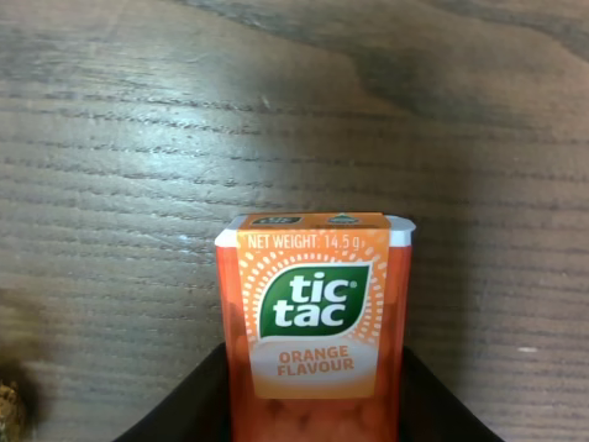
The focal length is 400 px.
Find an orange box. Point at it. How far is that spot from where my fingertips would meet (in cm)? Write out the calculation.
Where the fingertips would meet: pixel (307, 371), depth ≈ 9.6 cm
Orange box: pixel (313, 266), depth ≈ 7.1 cm
Ahead = object depth - fingertip depth = 7.1 - 9.6 = -2.5 cm
Right of the fingertips ≈ 0.1 cm
Down from the fingertips ≈ -2.8 cm
Total distance = sqrt(ahead^2 + right^2 + down^2) = sqrt((-2.5)^2 + 0.1^2 + (-2.8)^2) = 3.8 cm
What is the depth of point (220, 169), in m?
0.08
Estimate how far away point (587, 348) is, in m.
0.10
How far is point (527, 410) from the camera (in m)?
0.10
